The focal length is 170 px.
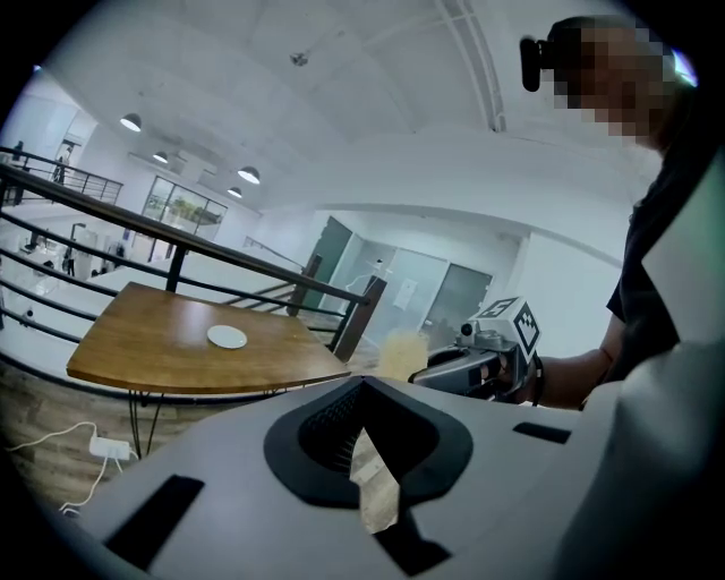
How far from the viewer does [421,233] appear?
3.894 metres

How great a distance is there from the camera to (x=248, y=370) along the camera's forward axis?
51.2 cm

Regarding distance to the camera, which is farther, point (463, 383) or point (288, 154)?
point (288, 154)

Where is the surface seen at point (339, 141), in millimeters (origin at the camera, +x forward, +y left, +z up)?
(2933, 456, 3174)

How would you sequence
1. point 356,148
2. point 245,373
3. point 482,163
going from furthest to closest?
point 356,148 → point 482,163 → point 245,373

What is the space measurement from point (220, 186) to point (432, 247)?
291.79 inches

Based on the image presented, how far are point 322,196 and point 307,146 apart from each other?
5.496 feet

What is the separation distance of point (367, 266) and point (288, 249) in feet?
7.049

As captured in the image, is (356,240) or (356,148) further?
(356,240)

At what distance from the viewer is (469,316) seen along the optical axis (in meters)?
3.037

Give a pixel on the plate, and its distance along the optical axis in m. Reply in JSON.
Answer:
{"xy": [228, 338], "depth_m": 0.594}

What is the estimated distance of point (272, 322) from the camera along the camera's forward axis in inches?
37.04

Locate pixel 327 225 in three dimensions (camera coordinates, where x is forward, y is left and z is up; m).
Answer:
(4.124, 0.829, 1.639)

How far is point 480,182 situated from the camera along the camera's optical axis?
138.0 centimetres

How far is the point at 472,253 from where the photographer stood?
10.339 feet

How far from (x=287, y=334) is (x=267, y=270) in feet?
1.409

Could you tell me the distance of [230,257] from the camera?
81.6cm

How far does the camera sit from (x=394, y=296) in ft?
13.359
